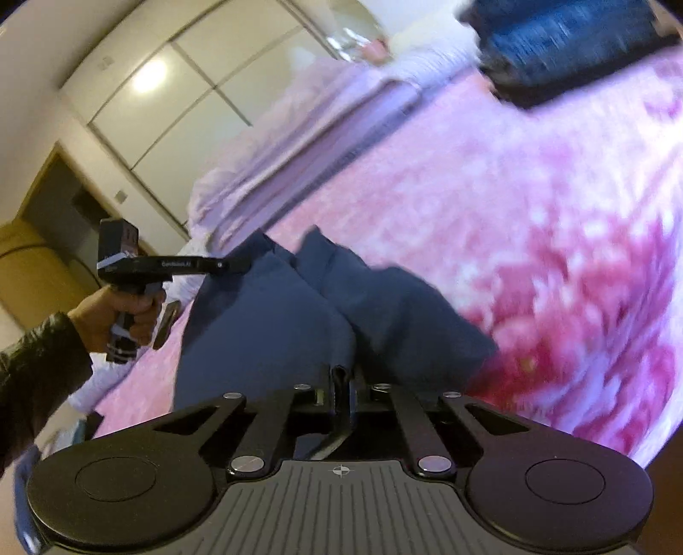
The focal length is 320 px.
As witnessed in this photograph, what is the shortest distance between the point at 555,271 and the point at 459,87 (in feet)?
2.540

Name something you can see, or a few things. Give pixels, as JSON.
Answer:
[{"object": "doorway", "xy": [56, 205]}]

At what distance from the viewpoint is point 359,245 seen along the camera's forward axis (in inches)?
17.12

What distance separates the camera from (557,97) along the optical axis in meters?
0.324

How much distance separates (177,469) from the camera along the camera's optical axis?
0.050 meters

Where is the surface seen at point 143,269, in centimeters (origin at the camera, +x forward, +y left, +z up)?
(33.3, 24.4, 3.2)

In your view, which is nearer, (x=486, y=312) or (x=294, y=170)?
(x=486, y=312)

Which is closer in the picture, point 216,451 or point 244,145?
point 216,451

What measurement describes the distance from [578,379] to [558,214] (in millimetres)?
154

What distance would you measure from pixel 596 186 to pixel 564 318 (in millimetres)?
145

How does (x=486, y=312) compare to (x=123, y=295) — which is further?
(x=123, y=295)

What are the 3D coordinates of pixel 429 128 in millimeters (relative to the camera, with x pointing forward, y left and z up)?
(608, -187, 361)

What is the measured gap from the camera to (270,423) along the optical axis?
74 mm

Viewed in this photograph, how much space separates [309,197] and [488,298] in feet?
2.272

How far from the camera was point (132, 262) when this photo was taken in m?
0.331

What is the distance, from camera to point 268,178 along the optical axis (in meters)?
0.775

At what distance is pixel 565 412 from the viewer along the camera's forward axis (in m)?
0.128

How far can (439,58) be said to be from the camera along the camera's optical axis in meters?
0.695
